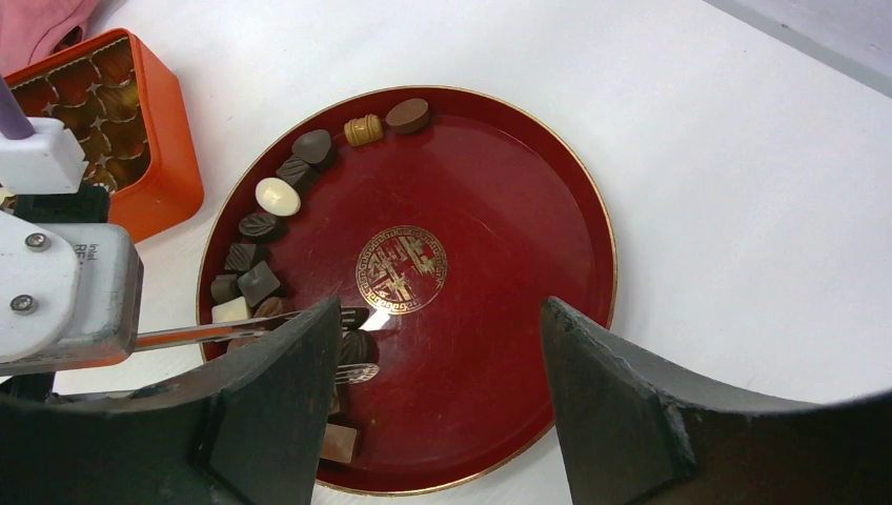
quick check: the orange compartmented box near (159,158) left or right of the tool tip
left
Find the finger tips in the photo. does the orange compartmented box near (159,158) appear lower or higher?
higher
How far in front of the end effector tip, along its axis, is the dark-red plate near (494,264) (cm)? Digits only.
12.1
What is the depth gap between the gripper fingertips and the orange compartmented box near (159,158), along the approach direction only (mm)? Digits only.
199
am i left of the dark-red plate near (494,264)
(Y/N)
Y
